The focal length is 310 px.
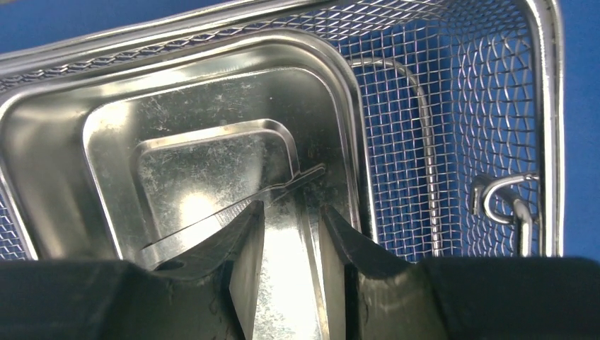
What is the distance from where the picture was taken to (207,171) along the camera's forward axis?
16.7cm

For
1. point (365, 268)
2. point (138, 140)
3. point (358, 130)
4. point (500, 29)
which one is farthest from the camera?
point (138, 140)

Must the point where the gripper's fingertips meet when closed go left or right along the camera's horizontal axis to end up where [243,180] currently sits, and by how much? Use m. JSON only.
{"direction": "left", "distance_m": 0.025}

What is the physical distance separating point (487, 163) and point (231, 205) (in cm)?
12.6

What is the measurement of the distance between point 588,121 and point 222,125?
18.2 centimetres

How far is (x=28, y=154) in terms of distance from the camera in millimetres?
145

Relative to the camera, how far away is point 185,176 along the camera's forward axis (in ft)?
0.555

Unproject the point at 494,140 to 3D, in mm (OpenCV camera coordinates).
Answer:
(78, -13, 119)

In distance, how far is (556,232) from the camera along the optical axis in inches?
3.73

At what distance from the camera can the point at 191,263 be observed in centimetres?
7.5

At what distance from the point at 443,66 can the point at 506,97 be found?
45 millimetres

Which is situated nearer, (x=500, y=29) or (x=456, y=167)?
(x=500, y=29)

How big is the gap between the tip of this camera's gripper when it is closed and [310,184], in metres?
0.021

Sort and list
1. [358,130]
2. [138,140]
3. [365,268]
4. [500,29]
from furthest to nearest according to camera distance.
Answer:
[138,140]
[358,130]
[500,29]
[365,268]

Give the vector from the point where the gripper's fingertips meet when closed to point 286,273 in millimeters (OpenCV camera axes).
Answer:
(-3, 39, 28)

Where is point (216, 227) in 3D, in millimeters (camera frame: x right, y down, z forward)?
(-45, 30, 175)

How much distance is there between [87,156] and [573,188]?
0.863 feet

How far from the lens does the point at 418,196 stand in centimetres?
16.3

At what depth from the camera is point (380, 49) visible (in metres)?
0.148

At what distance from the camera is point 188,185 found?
17.0cm

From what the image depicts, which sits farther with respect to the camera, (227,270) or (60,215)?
(60,215)

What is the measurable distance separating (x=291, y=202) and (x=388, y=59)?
3.43 inches

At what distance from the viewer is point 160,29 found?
9.3cm

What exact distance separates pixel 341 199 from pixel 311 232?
27 mm

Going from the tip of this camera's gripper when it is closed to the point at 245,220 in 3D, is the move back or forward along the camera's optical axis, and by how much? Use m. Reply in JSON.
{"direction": "back", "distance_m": 0.033}

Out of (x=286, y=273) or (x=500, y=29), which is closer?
(x=500, y=29)

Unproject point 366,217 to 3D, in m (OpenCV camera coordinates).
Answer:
(0.035, 0.022, 0.152)
